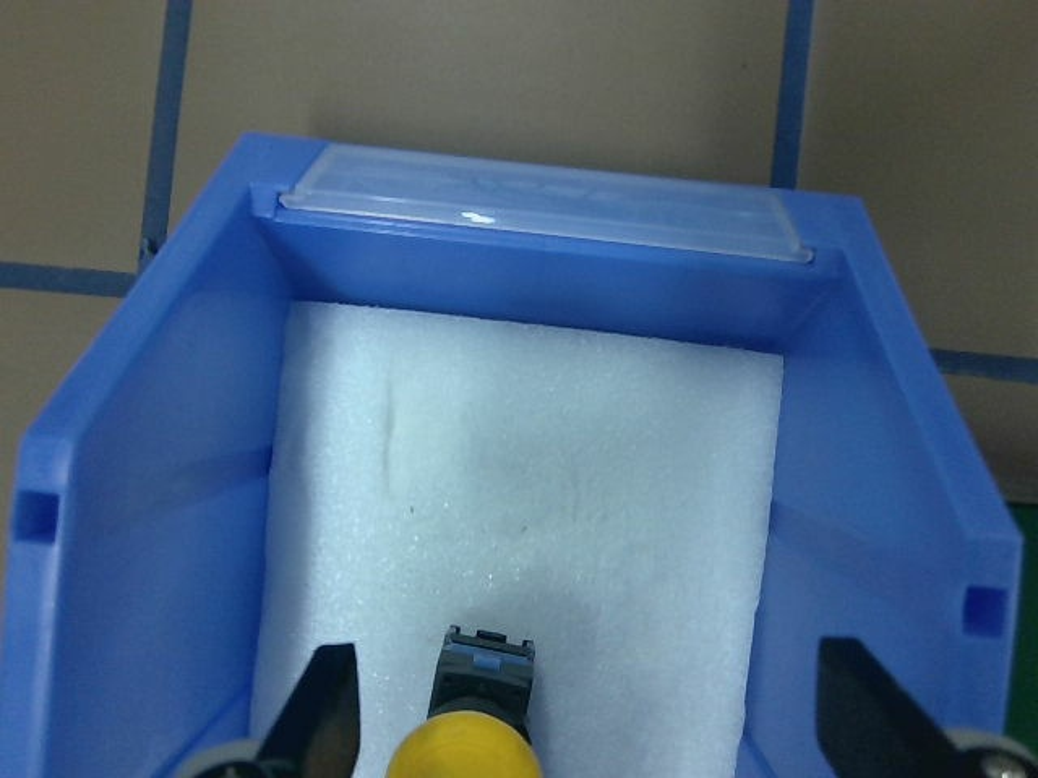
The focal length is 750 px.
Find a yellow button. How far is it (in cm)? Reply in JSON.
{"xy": [463, 744], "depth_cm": 17.9}
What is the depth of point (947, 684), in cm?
15.2
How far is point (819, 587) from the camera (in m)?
0.214
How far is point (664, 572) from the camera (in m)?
0.256
